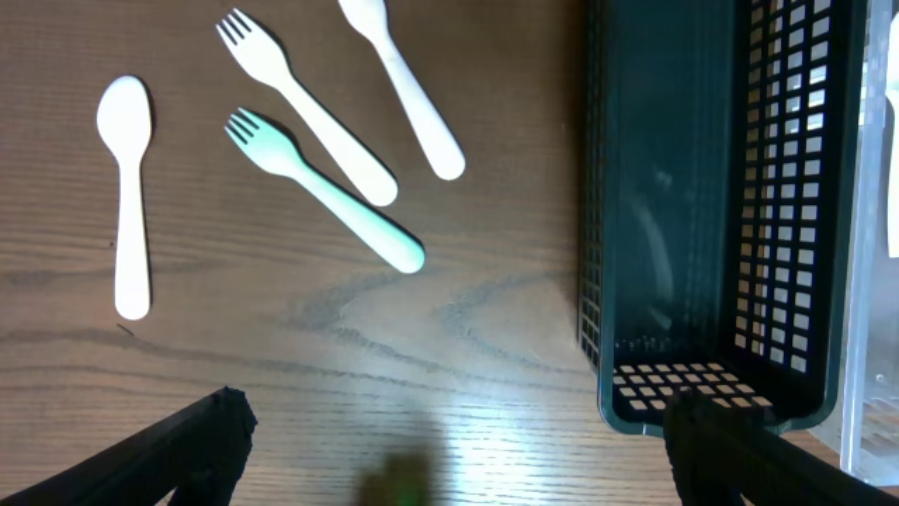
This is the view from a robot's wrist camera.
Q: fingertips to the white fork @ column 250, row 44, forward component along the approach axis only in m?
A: approximately 0.250m
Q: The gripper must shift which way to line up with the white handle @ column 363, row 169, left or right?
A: left
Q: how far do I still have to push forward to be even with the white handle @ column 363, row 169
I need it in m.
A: approximately 0.225m
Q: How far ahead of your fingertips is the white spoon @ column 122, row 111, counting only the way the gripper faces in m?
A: approximately 0.234m
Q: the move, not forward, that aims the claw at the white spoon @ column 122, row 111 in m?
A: left by 0.215m, up by 0.026m
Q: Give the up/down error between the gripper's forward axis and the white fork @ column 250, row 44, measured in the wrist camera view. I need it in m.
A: up by 0.065m
